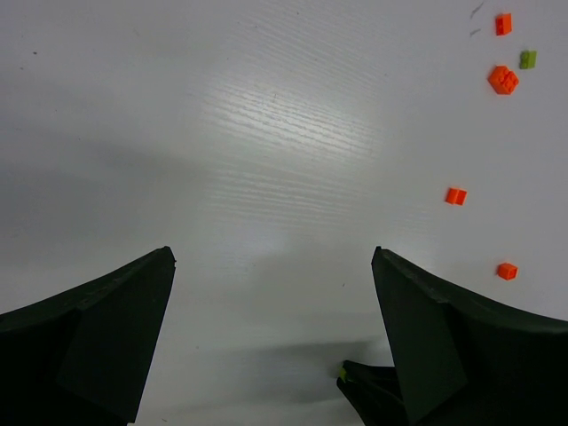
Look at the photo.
The orange lego near (503, 80) is offset from the orange brick near (508, 271), in the camera's directions, by 7.1 centimeters to the left, 19.9 centimeters up and 10.5 centimeters back.
In image terms, the vertical direction the green lego near (529, 55) must move to reach the orange brick near (508, 271) is down.
Sideways direction for the green lego near (529, 55) to reach alignment with the gripper, in image terms: left.
